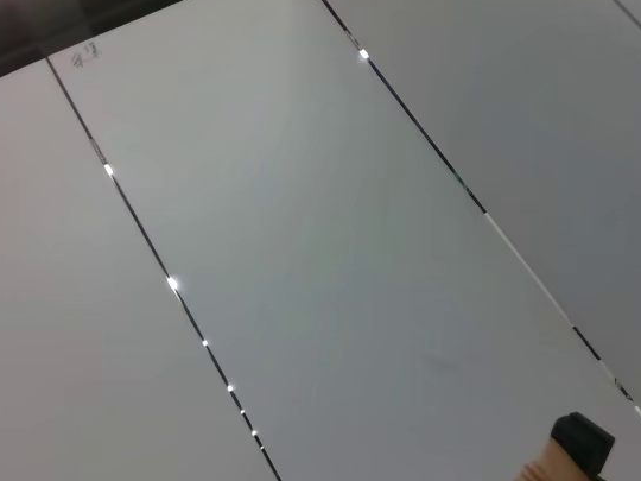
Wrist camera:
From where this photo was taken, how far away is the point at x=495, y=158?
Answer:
It's roughly 93.8 centimetres from the lens.
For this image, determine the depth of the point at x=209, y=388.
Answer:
That's 85.0 centimetres.
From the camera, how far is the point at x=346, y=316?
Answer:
Approximately 88.7 centimetres.
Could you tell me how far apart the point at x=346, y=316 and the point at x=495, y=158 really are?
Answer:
Somewhere around 28.7 centimetres.
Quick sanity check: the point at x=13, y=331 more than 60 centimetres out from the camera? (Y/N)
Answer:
Y.
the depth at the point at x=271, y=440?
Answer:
That's 82.9 centimetres.
